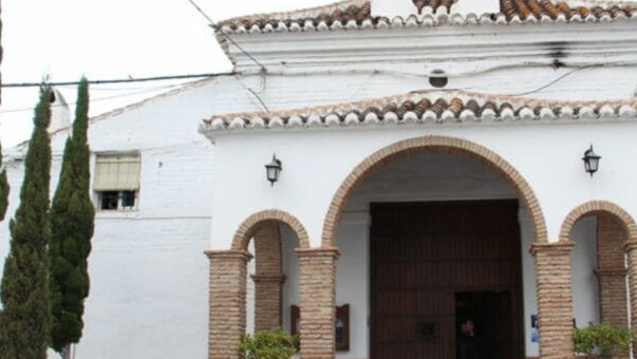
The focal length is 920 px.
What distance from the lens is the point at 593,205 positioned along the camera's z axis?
434 inches

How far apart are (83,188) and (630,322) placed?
295 inches

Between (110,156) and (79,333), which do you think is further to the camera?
(110,156)

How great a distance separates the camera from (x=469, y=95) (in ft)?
39.9

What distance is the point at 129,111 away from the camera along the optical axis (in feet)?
49.6

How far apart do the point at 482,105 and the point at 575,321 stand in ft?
12.1

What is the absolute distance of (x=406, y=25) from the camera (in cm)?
1419

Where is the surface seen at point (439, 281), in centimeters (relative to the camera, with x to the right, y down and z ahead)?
(182, 152, 1383)

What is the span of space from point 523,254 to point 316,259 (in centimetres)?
366

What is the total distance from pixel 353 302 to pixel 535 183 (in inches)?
143

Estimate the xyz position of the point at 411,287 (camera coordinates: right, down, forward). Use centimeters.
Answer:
(139, 162, 1386)

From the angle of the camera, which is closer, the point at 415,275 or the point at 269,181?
the point at 269,181

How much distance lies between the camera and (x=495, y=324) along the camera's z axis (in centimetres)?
1396

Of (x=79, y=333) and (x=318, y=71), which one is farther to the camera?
(x=318, y=71)

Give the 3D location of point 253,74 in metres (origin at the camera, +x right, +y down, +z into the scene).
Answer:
(-1.04, -1.68, 14.76)

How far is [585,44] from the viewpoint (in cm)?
1402

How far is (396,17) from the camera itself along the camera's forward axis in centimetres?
1421

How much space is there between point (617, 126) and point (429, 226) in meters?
3.70

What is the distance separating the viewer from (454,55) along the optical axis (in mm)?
14317

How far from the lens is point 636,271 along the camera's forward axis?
1083 centimetres

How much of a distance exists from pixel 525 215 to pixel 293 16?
4916mm
